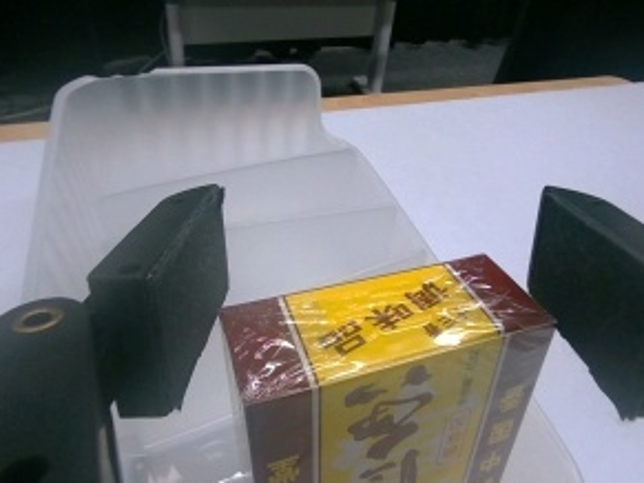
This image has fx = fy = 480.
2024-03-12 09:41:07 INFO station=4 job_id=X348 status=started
**Farther one, the surface at (609, 198) or the spot at (388, 375)?**
surface at (609, 198)

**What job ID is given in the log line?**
X348

**distance camera the surface at (569, 442)
Give it in centimeters.**
21.1

**Work out how far the surface at (147, 49) is from the camera's viewpoint. Give it in centimeters.**
191.1

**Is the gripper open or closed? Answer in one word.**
Open

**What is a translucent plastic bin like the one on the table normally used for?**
Storing or holding items.

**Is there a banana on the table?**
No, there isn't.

**Determine whether the surface at (54, 21) is positioned at a distance of less than 400 cm from the camera. True or false?**
true

